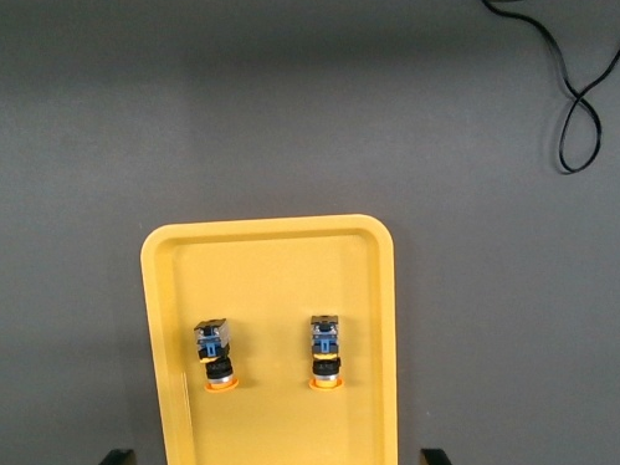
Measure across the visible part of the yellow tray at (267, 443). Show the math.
Real span: about 26.2 cm
Opposite edges: (156, 369), (394, 357)
Span in the image = sqrt((394 - 156)^2 + (369 - 357)^2) = 238 px
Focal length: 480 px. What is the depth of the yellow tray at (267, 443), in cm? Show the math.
Distance from the camera = focal length * real span / span in the image = 480 * 26.2 / 238 = 52.8 cm
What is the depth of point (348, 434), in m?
0.572
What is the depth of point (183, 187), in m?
0.522
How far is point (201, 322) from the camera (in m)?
0.535
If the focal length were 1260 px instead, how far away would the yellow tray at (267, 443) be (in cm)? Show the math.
Distance from the camera = focal length * real span / span in the image = 1260 * 26.2 / 238 = 138.7 cm
